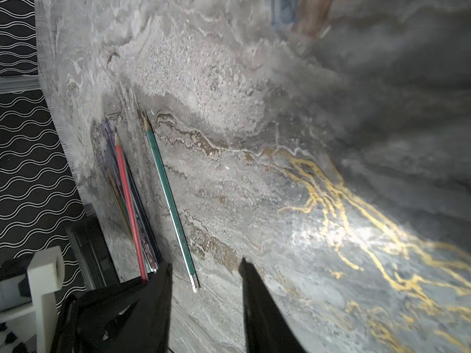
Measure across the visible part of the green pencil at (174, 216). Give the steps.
Physical span ≈ 18.2 cm
Opposite edges: (144, 114), (197, 290)
Span in the image = sqrt((197 - 144)^2 + (290 - 114)^2) = 184 px
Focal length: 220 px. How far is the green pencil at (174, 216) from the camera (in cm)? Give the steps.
Distance from the camera = focal length * physical span / span in the image = 220 * 18.2 / 184 = 21.8 cm
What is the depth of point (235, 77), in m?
0.133
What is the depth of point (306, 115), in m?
0.107
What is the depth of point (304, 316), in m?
0.142
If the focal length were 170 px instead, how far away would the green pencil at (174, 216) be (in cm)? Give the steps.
Distance from the camera = focal length * physical span / span in the image = 170 * 18.2 / 184 = 16.8 cm
